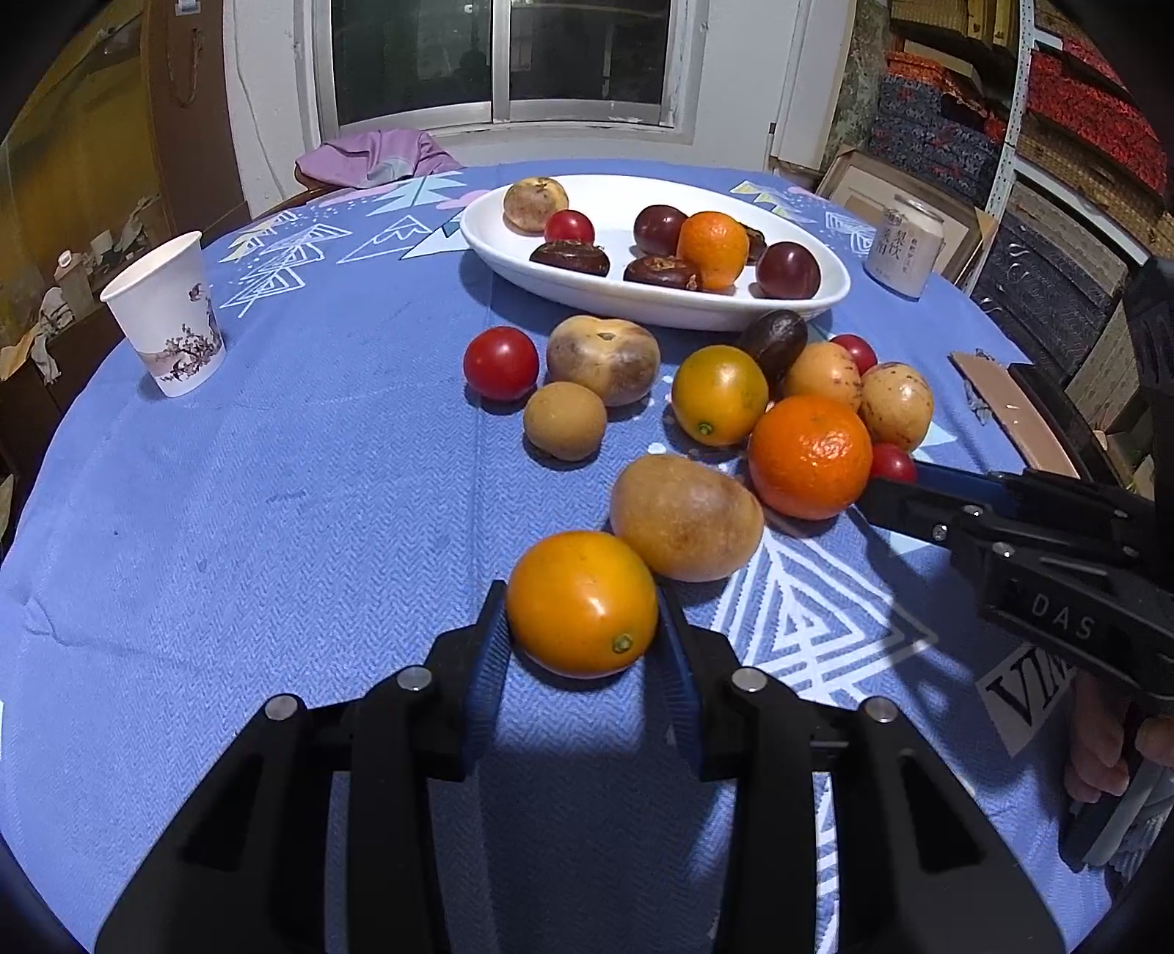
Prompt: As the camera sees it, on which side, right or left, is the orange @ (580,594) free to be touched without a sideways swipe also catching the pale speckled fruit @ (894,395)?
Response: Left.

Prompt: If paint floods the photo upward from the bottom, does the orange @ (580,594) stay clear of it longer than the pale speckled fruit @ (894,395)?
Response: No.

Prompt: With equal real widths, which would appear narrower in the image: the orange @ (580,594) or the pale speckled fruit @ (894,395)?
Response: The pale speckled fruit.

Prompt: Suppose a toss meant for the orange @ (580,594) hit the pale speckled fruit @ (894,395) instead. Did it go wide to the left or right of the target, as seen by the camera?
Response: Right.

